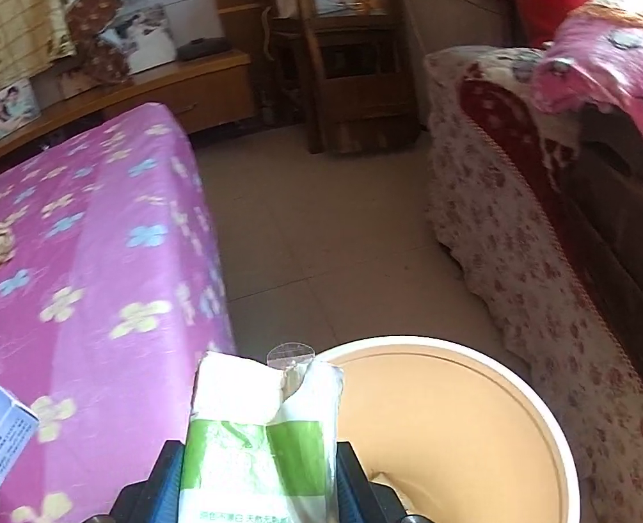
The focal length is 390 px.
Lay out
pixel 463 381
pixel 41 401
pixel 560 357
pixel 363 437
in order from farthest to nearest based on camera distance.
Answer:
pixel 560 357 → pixel 363 437 → pixel 463 381 → pixel 41 401

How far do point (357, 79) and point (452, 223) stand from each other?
2.186 feet

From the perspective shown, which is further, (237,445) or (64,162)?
(64,162)

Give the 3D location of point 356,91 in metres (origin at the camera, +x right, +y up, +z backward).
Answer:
(0.136, 0.579, -1.245)

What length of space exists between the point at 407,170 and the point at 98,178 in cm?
103.9

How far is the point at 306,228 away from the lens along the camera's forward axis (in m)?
1.061

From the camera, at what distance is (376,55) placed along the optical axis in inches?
52.92

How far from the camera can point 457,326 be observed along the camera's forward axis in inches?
30.43

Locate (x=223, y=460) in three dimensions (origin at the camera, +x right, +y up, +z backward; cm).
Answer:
(-2.6, -5.5, -9.6)

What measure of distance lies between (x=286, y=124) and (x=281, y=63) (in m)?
0.285

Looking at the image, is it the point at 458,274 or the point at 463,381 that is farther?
the point at 458,274

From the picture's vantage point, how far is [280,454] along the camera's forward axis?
10.2 cm

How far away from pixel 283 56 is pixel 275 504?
1.692m

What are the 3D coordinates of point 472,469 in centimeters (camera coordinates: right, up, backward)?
(15.9, -19.4, -33.2)

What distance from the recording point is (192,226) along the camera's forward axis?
44.9cm

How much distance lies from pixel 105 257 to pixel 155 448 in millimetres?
192

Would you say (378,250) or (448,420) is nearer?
(448,420)

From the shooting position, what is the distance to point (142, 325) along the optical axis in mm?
233

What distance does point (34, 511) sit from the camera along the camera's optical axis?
0.436 feet

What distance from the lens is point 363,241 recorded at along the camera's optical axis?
3.296 ft

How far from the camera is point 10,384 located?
7.82 inches

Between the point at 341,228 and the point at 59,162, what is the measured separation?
705mm

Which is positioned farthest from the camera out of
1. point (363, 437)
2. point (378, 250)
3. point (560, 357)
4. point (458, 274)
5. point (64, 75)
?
point (64, 75)
